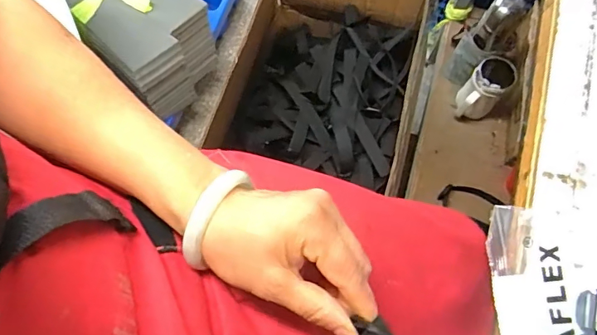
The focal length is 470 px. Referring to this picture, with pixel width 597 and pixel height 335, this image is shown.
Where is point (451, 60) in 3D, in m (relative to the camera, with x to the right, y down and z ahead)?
(0.340, -0.237, 1.035)

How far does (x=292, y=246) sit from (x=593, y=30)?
1.132 ft

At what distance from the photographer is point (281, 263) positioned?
10.58 inches

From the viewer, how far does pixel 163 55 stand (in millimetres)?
867

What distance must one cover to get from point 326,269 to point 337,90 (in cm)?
67.6

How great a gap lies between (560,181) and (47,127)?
0.371 m

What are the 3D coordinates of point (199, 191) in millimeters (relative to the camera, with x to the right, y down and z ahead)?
(-62, 15, 292)

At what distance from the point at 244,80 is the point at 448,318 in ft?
2.354

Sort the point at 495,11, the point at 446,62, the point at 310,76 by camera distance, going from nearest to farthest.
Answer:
the point at 495,11 → the point at 310,76 → the point at 446,62

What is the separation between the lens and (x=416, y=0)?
2.953 ft

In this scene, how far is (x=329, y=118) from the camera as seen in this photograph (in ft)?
2.912

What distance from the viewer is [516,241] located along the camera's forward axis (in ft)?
1.069

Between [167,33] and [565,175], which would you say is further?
[167,33]

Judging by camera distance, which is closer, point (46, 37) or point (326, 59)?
point (46, 37)

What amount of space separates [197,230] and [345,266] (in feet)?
0.305

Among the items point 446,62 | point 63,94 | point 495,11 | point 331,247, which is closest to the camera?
point 331,247

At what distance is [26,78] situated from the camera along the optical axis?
295mm

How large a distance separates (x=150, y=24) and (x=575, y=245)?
2.620 ft

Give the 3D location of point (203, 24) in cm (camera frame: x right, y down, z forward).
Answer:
(-19.0, -28.7, 93.4)

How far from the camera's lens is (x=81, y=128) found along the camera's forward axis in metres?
0.298

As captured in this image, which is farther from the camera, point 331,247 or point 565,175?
point 565,175

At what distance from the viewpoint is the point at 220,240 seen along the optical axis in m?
0.281

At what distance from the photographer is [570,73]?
0.392 metres
